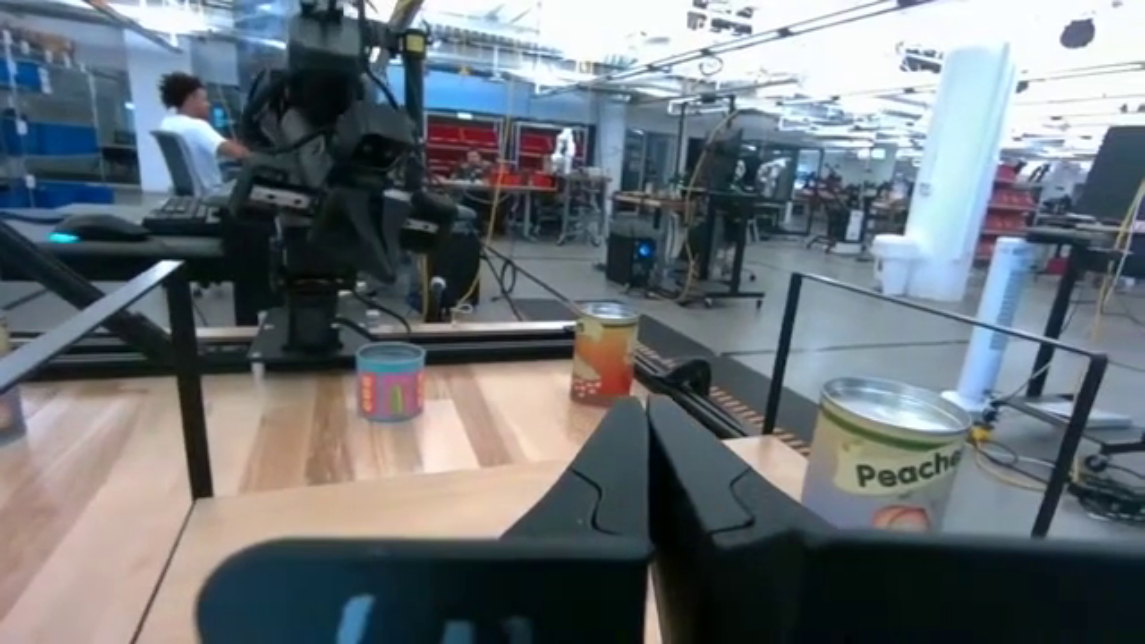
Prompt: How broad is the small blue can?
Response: around 59 mm

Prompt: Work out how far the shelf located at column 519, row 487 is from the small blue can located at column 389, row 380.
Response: around 232 mm

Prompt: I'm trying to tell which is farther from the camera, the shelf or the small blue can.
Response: the small blue can

